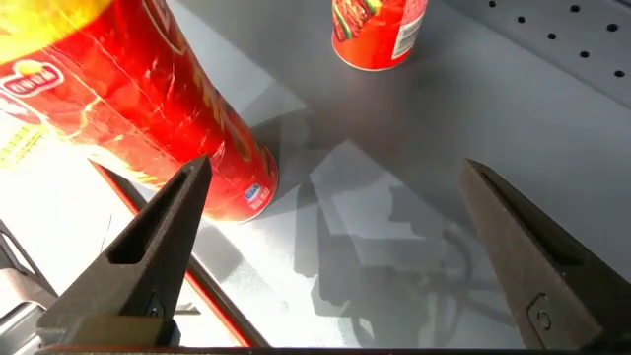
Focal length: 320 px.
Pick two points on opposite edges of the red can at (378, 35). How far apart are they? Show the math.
Real size ≈ 6.6 cm
Opposite edges: (332, 35), (415, 35)
Apparent size = 415 - 332 = 83 px
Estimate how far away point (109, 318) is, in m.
0.061
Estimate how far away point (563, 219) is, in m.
0.220
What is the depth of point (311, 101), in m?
0.271
